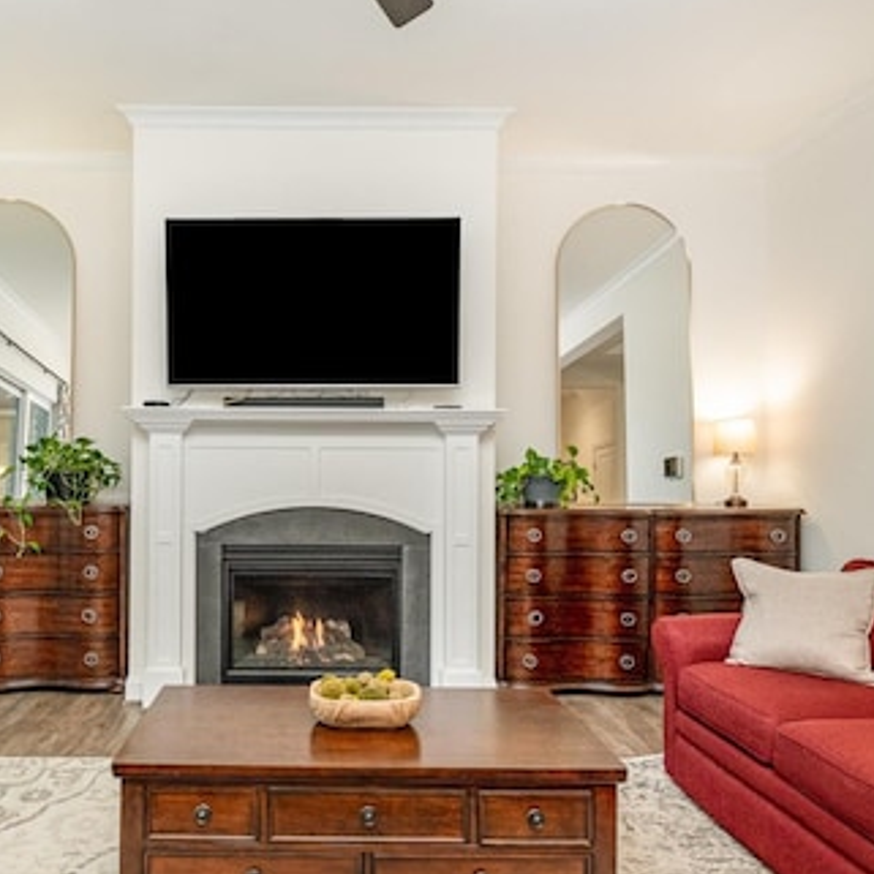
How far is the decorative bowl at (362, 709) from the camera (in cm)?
227.7
